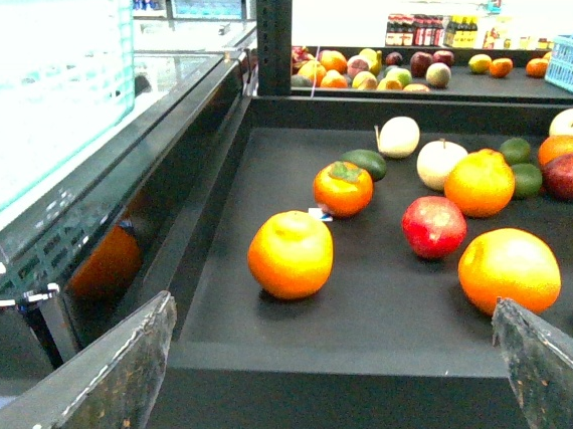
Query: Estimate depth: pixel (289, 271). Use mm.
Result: 410
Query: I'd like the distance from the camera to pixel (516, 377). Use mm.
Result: 88
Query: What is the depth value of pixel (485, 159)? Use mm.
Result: 592
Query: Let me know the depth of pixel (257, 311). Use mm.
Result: 427
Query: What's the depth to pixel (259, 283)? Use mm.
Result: 434
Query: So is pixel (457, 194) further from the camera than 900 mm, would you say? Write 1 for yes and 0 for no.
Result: 0
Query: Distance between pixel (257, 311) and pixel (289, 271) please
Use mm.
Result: 59
